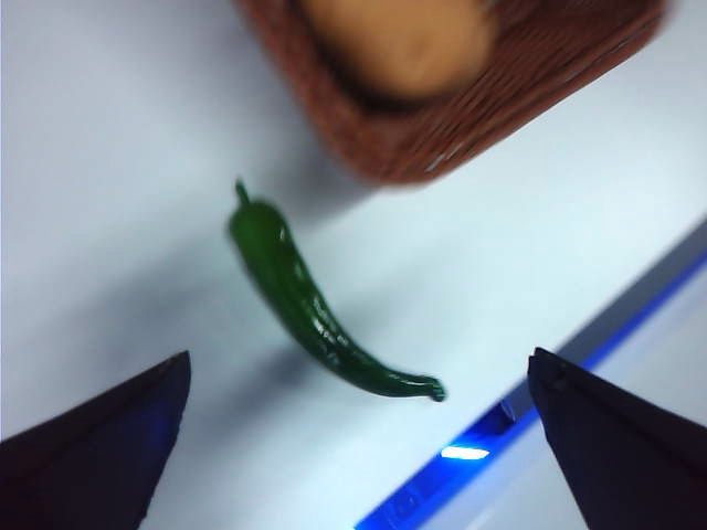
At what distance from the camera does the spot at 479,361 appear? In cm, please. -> approximately 30.1 centimeters
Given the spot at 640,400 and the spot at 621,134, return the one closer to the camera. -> the spot at 640,400
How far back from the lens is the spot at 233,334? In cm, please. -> approximately 27.2 centimeters
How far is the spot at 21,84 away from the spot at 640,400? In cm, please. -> approximately 34.2 centimeters
